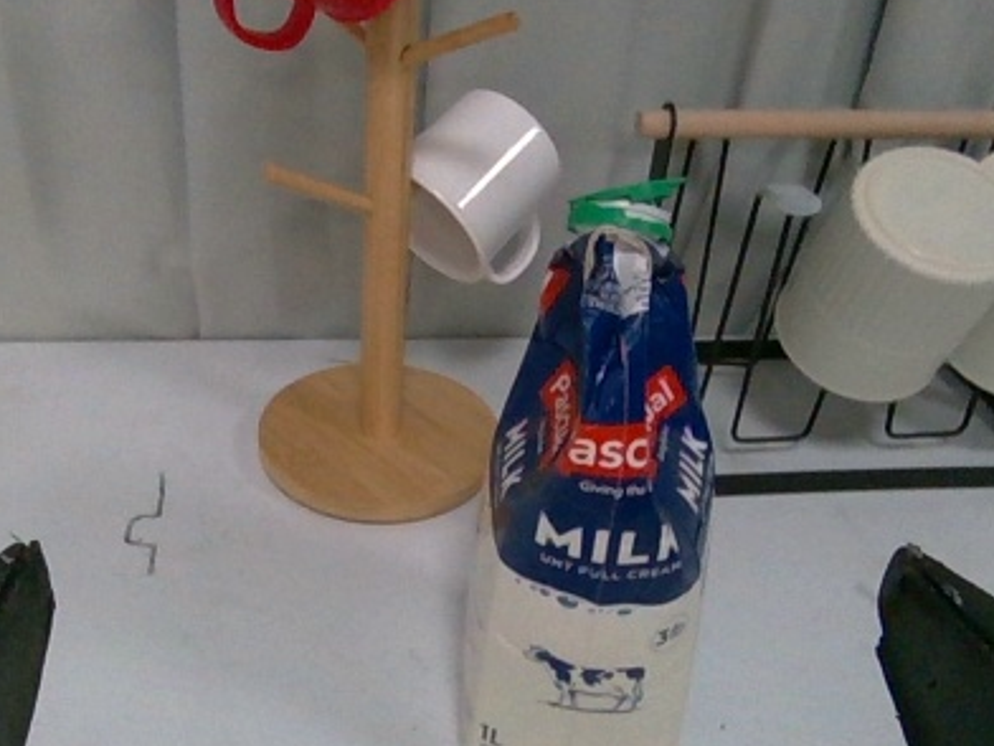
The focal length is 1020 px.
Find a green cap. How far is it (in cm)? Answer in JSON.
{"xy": [635, 209], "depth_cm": 29.3}
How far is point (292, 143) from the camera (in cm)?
53.0
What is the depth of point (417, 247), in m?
0.515
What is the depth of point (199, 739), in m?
0.385
